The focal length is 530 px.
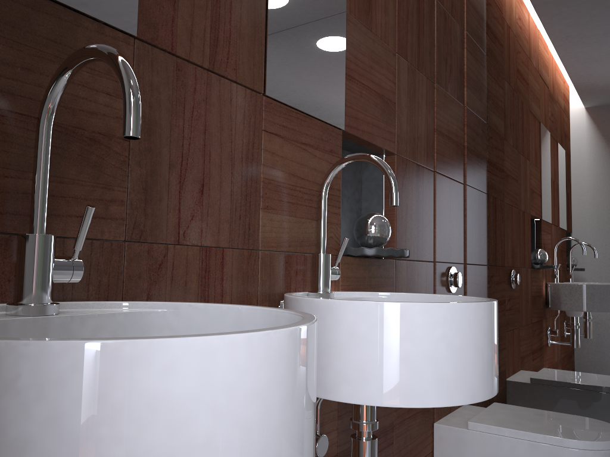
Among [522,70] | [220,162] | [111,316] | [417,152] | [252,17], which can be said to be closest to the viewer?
[111,316]

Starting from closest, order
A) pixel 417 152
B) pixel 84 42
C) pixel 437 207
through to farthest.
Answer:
pixel 84 42
pixel 417 152
pixel 437 207

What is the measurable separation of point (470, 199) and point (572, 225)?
1.40 ft

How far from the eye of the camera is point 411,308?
0.85 m

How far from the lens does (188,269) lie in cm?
90

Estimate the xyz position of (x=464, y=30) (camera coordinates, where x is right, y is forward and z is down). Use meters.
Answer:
(0.65, 2.16, -0.81)

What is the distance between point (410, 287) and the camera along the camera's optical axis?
1656mm

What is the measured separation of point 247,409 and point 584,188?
2.12 metres

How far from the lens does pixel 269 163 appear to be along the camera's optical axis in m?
1.09

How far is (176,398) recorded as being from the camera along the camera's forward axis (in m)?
0.36

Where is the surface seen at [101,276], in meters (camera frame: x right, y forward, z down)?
(-0.29, 0.76, 0.07)

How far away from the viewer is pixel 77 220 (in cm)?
73

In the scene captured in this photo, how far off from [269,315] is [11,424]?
0.36 metres

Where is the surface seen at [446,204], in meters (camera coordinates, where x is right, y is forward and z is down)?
(0.52, 1.93, -0.09)

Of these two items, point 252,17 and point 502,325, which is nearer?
point 252,17

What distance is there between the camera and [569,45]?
2.21 m

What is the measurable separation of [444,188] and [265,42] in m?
1.05

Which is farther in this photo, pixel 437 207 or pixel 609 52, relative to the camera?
pixel 609 52

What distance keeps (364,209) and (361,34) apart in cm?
52

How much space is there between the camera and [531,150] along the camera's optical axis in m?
2.26

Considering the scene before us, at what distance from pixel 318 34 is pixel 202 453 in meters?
1.08

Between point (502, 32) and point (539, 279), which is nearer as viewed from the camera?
point (539, 279)

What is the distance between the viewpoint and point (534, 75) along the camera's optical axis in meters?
2.28
